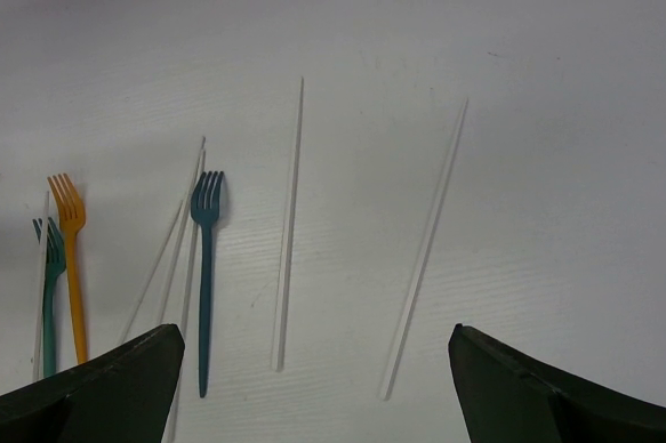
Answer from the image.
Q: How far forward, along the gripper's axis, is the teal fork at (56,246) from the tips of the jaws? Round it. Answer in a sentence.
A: To be level with the teal fork at (56,246), the gripper must still advance 18 centimetres.
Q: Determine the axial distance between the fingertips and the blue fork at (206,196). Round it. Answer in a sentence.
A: Along the tool axis, the blue fork at (206,196) sits beyond the tool tip by 19 centimetres.
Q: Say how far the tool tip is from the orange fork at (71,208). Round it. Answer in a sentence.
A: The gap between the jaw tips and the orange fork at (71,208) is about 31 centimetres.
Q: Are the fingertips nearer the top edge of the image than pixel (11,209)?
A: No.
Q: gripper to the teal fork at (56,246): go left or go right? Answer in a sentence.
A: Compared with the jaws, the teal fork at (56,246) is off to the left.
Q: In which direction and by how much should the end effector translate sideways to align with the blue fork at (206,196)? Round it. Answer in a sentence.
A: Relative to the jaws, the side-to-side position of the blue fork at (206,196) is 8 centimetres left.
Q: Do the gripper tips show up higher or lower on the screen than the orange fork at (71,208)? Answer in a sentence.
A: The gripper tips are lower in the image.
